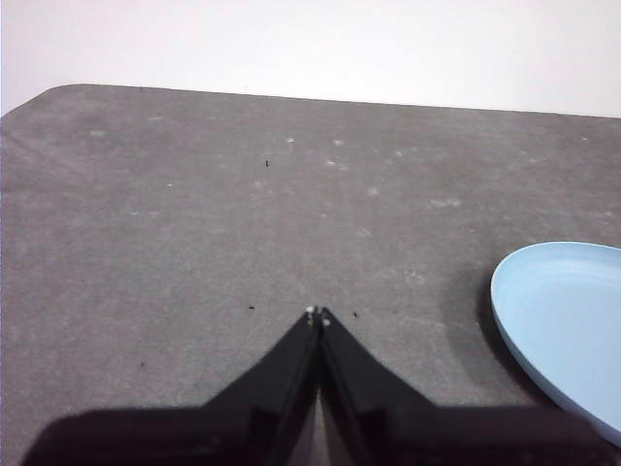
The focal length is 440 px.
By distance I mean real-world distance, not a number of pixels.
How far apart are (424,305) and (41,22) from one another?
700 mm

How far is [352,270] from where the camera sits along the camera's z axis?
0.355 m

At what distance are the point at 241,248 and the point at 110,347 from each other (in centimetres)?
12.9

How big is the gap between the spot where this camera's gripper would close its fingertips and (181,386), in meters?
0.151

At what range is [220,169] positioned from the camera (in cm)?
48.8

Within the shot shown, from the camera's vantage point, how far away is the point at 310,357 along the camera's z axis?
0.103 metres

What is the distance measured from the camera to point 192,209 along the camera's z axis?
16.15 inches

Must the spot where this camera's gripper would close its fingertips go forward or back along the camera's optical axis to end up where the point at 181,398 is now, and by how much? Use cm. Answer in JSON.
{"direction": "forward", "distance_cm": 11.0}

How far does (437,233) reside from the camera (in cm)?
41.5

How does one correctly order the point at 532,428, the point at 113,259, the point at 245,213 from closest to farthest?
the point at 532,428
the point at 113,259
the point at 245,213

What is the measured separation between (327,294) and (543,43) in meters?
0.647

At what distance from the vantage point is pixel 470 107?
778 millimetres

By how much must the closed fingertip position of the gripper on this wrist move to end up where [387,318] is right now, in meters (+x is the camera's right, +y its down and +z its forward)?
(0.049, 0.033, 0.178)

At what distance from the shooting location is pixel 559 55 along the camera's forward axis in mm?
740

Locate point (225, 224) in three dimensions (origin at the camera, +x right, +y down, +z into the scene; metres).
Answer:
(-0.083, -0.008, 0.394)

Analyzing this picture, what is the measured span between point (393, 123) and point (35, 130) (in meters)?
0.478

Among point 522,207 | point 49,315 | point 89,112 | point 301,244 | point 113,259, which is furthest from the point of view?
point 89,112

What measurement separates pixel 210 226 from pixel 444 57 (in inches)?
21.14

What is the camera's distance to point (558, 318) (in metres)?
0.323

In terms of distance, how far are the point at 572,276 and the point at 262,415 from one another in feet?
1.224

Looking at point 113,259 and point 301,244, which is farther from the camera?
point 301,244

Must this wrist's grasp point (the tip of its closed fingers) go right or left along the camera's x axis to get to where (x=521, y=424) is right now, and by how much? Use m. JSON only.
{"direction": "right", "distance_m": 0.025}

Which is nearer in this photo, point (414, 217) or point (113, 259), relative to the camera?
point (113, 259)

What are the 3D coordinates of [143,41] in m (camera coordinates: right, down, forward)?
(-0.270, -0.297, 0.684)

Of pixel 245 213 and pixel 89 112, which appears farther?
pixel 89 112

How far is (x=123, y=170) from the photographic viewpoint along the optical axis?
462 mm

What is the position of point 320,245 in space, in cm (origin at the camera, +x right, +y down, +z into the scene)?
(0.2, 1.0, 38.0)
